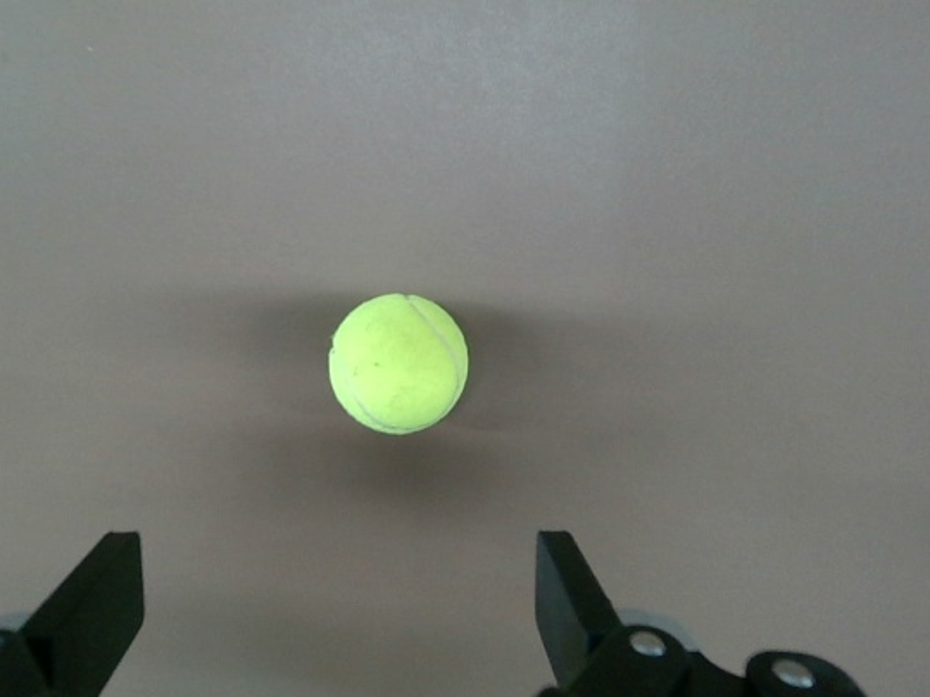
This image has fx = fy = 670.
What vertical offset, in the gripper frame, lies between the tennis ball and the gripper's approach axis? [cm]
Answer: up 1.9 cm
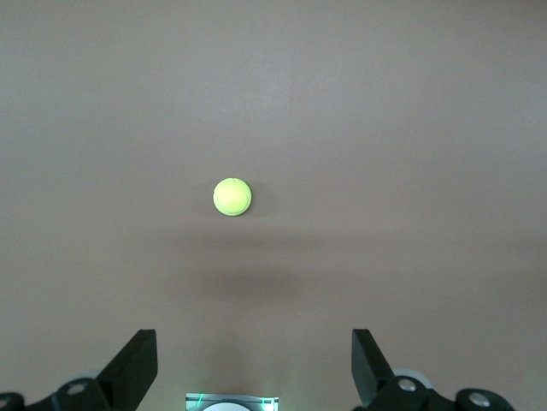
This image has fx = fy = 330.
What vertical offset, in the gripper frame, lies between the tennis ball and the gripper's approach axis? [cm]
Answer: up 5.6 cm
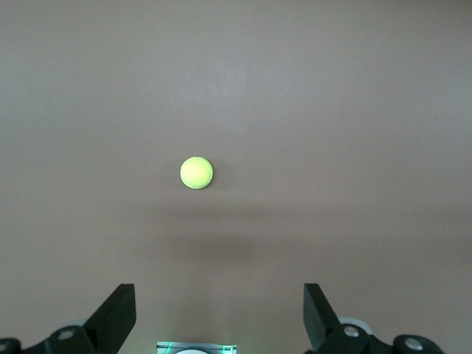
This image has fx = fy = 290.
What vertical offset, in the gripper frame, lies between the tennis ball and the gripper's approach axis? [cm]
Answer: up 4.7 cm
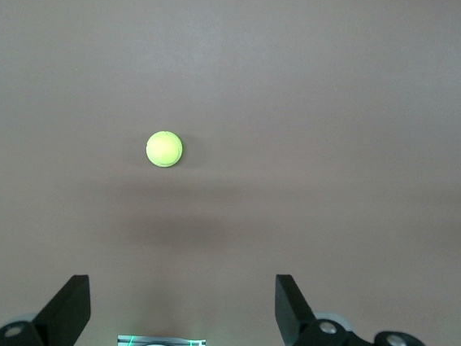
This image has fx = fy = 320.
What vertical offset, in the gripper frame, lies between the tennis ball and the gripper's approach axis? [cm]
Answer: up 5.4 cm
